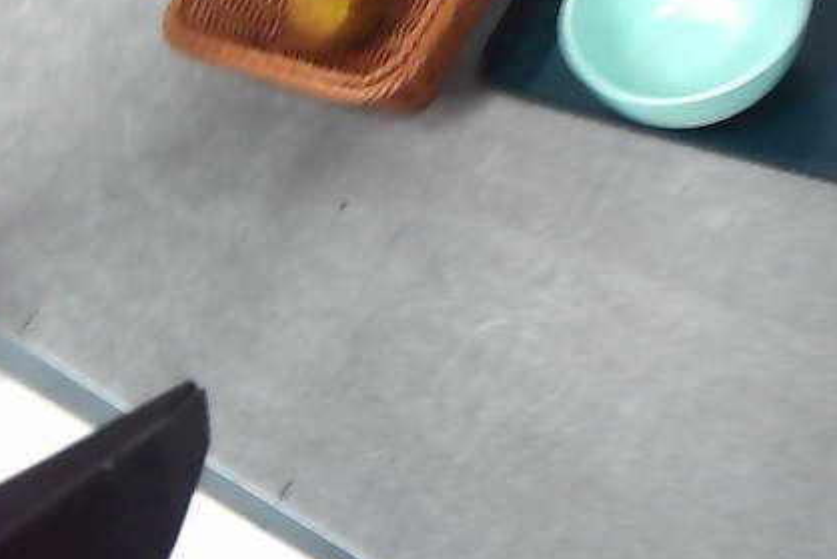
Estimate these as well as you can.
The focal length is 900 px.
Side offset from my fingertips to the mint-teal bowl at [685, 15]? I need it in meters. Tell me briefly.
0.080 m right to line up with the mint-teal bowl.
Does the TCP fall short of the mint-teal bowl after 0.2 m along its heading? Reply YES or NO.
YES
